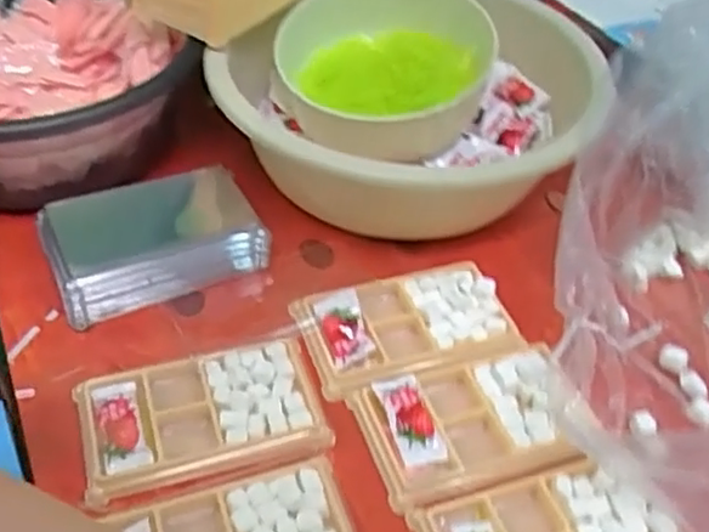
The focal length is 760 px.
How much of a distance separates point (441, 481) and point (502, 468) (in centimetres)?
3.5

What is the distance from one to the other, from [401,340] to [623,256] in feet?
0.561

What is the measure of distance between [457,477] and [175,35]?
377 mm

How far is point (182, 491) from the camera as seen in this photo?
0.401m

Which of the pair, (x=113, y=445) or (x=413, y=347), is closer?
(x=113, y=445)

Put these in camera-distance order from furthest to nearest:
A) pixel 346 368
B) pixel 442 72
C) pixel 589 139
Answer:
pixel 442 72 → pixel 589 139 → pixel 346 368

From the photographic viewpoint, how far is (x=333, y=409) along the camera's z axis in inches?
17.90

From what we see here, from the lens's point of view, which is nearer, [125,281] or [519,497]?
[519,497]

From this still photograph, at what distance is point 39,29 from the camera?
0.623 m

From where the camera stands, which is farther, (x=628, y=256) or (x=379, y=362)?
(x=628, y=256)

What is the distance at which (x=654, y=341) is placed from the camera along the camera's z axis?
20.04 inches

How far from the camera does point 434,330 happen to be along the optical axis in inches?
19.26

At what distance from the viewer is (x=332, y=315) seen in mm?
485

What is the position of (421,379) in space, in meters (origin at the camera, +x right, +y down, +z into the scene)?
(0.041, 0.070, 0.465)

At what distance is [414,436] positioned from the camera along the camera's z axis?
42.8 centimetres

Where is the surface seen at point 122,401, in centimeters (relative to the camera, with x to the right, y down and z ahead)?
(-13.4, 7.8, 43.0)

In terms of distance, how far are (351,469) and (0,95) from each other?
0.406 metres

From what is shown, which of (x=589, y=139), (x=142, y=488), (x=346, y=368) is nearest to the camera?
(x=142, y=488)

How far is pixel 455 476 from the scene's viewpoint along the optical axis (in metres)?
0.416

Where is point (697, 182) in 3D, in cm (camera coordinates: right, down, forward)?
(21.6, -5.2, 49.0)

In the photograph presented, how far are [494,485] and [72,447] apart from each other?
250 millimetres

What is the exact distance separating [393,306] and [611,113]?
19.8 cm

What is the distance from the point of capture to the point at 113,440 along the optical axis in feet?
1.348
